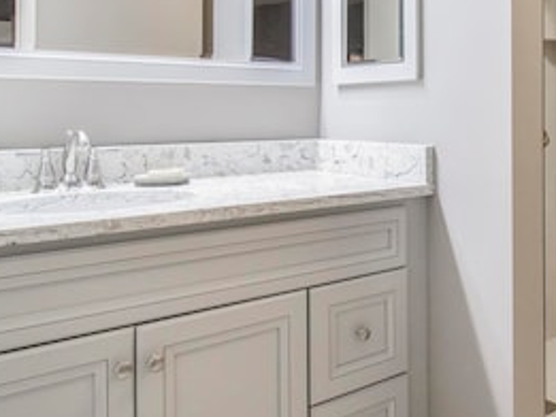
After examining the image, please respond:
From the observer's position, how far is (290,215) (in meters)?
1.45

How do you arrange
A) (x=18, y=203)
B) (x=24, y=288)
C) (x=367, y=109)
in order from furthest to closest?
(x=367, y=109), (x=18, y=203), (x=24, y=288)

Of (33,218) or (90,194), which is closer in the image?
(33,218)

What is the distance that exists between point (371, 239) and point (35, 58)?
0.97m

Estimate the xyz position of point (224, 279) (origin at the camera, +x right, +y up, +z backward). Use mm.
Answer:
(-98, -144, -1392)

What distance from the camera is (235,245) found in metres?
1.39

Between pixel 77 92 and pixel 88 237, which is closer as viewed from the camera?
pixel 88 237

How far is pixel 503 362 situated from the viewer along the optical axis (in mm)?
1472

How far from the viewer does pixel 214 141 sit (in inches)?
77.2

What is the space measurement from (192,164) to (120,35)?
411 millimetres

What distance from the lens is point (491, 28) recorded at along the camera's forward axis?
1386 millimetres

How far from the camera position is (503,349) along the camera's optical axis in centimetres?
147

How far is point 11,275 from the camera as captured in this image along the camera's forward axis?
3.94 ft

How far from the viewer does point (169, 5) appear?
1.84 meters

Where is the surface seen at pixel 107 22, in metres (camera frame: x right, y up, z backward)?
(-0.45, 0.52, -1.78)

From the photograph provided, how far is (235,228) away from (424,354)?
669 mm

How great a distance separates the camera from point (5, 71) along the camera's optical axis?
1.68 meters

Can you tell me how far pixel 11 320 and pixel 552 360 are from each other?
7.12 feet

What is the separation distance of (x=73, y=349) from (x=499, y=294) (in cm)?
91

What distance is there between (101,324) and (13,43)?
0.82m

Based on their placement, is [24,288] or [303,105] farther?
[303,105]

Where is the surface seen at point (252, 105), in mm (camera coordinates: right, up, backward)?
(-69, 333, -2000)

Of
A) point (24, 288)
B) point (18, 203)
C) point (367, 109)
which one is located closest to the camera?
point (24, 288)
